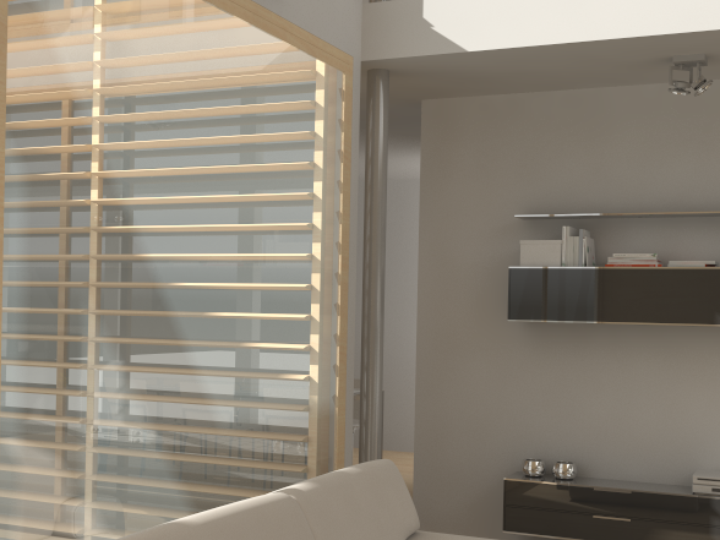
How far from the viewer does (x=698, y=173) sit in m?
6.15

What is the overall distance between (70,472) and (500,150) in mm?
3825

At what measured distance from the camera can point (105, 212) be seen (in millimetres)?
3681

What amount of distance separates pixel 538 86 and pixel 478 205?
78cm

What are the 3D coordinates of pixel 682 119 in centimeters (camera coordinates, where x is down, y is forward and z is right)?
(-83, 620, 178)

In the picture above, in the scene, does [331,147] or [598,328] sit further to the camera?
[598,328]

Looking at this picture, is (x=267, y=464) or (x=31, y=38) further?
(x=267, y=464)

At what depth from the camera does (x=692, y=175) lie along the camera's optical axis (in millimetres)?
6162

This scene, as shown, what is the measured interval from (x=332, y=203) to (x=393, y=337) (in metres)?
5.53

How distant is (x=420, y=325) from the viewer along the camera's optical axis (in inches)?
265

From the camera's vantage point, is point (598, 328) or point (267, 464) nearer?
point (267, 464)

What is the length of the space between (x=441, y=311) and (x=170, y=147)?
2.97m

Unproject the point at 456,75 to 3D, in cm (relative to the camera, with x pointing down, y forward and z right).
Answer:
(-107, 608, 52)

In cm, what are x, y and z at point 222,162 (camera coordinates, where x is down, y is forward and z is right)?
(-44, 442, -56)

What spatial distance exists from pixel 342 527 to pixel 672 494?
9.86 feet

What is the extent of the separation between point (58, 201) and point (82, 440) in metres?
0.80

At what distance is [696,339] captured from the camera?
611 centimetres

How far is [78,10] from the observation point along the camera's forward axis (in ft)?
11.6

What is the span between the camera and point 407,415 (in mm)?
10760

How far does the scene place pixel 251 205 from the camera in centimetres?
465

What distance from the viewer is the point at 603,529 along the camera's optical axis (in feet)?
19.6

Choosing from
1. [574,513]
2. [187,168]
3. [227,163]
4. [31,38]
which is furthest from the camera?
[574,513]

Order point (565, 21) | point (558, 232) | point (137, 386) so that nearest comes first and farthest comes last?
point (137, 386)
point (565, 21)
point (558, 232)
